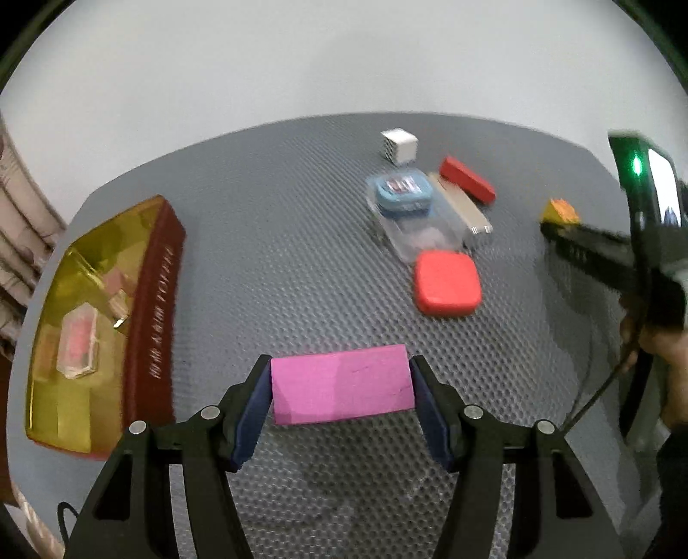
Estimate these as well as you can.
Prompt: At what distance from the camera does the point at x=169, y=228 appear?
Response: 7.5 inches

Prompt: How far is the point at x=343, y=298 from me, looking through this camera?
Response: 6.5 inches

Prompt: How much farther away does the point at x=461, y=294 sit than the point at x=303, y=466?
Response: 1.3 inches

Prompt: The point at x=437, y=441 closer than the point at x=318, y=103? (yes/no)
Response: yes

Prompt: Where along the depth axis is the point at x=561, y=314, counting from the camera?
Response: 5.6 inches

